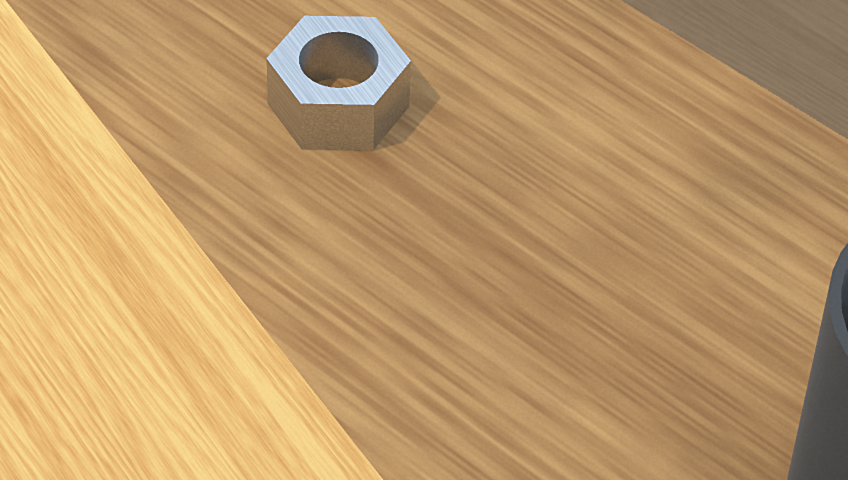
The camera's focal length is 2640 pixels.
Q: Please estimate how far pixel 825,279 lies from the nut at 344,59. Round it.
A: 17 centimeters.
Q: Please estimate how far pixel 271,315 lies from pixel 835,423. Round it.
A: 19 centimeters.
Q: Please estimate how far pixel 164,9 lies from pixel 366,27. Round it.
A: 7 centimeters.
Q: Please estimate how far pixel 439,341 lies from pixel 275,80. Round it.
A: 10 centimeters.
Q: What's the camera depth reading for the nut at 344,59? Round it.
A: 83 centimeters.
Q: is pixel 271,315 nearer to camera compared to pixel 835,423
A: No.
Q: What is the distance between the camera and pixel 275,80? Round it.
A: 81 centimeters.
